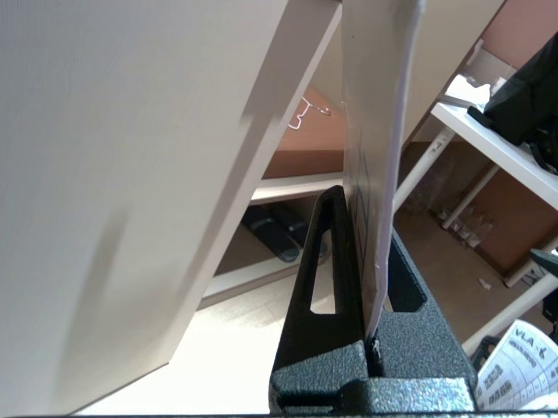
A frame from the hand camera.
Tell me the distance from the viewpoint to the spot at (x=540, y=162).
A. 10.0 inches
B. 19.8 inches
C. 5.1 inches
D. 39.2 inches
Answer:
D. 39.2 inches
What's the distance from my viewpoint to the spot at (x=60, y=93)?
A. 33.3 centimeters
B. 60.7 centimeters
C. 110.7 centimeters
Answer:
A. 33.3 centimeters
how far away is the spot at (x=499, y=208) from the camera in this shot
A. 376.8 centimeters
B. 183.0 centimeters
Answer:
B. 183.0 centimeters
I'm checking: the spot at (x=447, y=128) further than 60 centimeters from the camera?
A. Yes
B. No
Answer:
A. Yes
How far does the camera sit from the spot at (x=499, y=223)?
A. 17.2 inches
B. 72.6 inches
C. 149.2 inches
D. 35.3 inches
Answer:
B. 72.6 inches
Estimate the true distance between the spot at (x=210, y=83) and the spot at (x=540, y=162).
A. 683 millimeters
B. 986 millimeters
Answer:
B. 986 millimeters
